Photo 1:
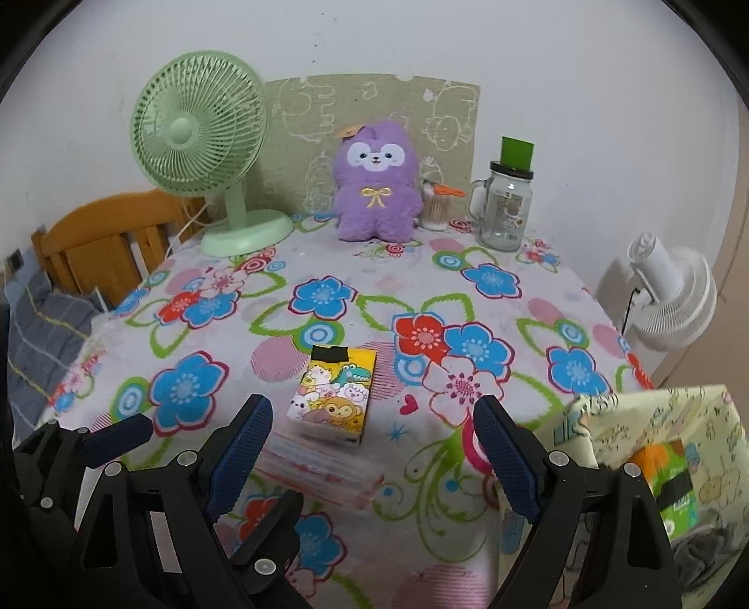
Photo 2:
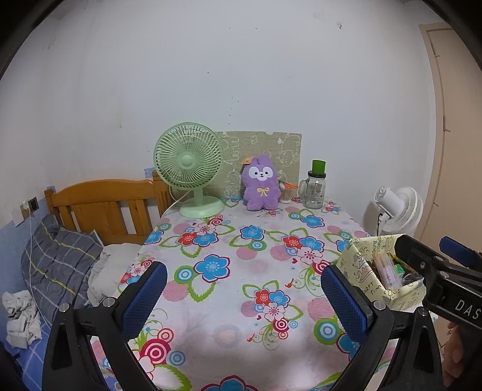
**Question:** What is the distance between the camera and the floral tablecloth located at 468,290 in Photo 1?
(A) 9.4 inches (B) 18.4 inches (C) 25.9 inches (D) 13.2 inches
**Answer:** D

